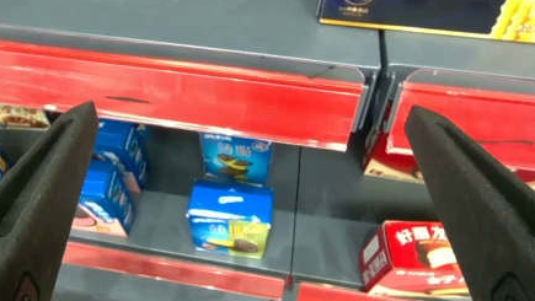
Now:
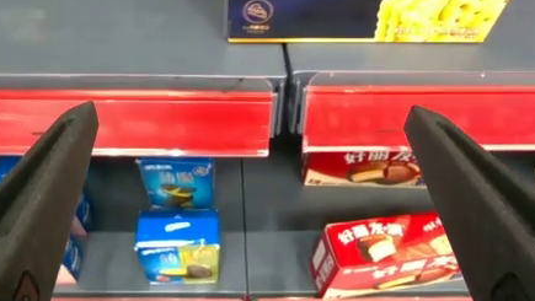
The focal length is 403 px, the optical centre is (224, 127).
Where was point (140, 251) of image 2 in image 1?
[191, 218]
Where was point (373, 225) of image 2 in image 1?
[435, 229]
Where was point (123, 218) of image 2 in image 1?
[176, 181]
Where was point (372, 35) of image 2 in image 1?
[488, 30]
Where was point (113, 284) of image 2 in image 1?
[159, 243]
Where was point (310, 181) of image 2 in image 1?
[371, 171]
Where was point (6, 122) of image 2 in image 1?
[83, 83]
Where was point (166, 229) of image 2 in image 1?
[219, 200]
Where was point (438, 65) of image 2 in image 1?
out of view
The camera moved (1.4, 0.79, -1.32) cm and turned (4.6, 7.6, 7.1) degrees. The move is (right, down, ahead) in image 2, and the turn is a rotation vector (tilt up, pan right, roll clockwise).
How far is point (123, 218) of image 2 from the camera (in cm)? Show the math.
In image 1: (176, 181)
Lens distortion: small
With the camera's turn undone = (176, 181) rotated by (-4.6, -7.6, -7.1) degrees = (129, 225)
Parallax in y = 225 − 218 = 7 px, too small to triangulate
Depth by eye ≈ 62.2 cm
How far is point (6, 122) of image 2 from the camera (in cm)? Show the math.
In image 1: (83, 83)
Lens distortion: small
With the camera's turn undone = (83, 83) rotated by (-4.6, -7.6, -7.1) degrees = (18, 136)
Parallax in y = 136 − 122 = 14 px
Pixels from centre = 136 − 127 = 9 px
Depth = (focal length × move down − pixels from centre × move ahead) / parallax = (403 × 0.79 − 9 × (-1.32)) / 14 = (318.37 − (-11.88)) / 14 = 330.25 / 14 = 23.6 cm
